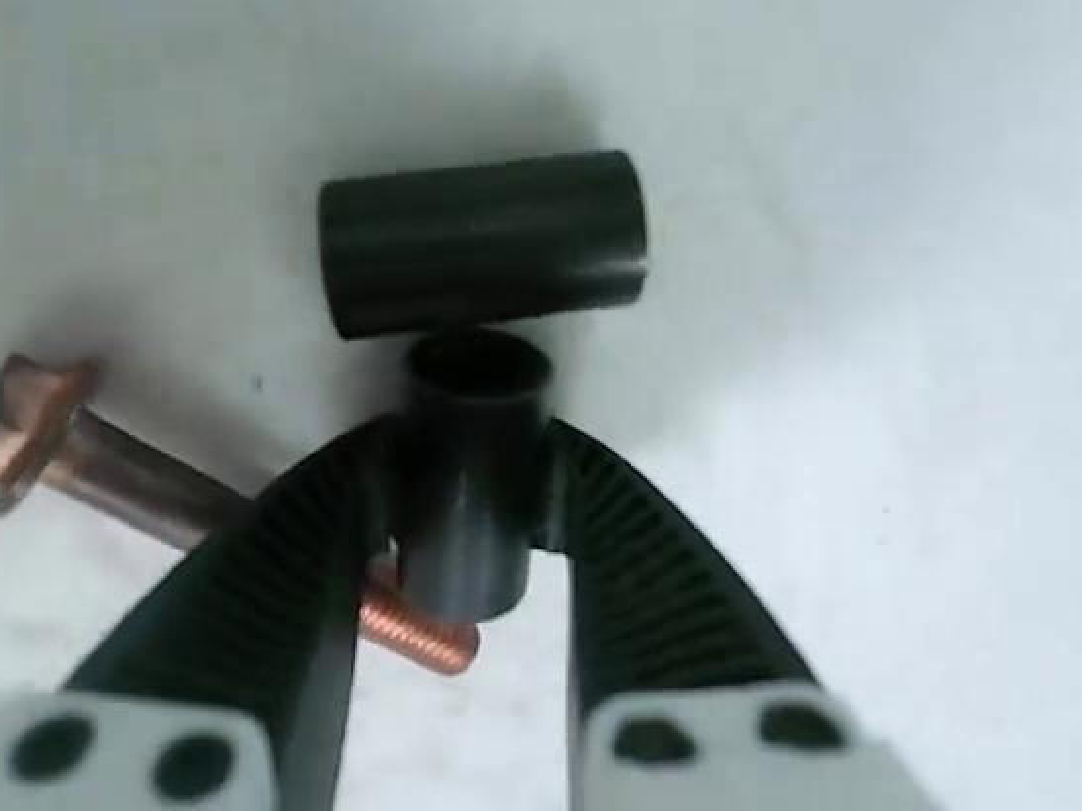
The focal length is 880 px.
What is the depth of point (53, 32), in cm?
9.5
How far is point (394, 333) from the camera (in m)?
0.10
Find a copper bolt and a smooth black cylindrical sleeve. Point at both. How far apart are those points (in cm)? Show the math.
Copper bolt: at (32, 429), depth ≈ 9.8 cm
Smooth black cylindrical sleeve: at (455, 247), depth ≈ 9.6 cm
Difference in the image plane ≈ 5.1 cm
Depth difference = 9.8 - 9.6 = 0.2 cm
Distance = sqrt(difference in the image plane^2 + depth difference^2) = sqrt(5.1^2 + 0.2^2) = 5.1 cm
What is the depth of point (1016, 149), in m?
0.12
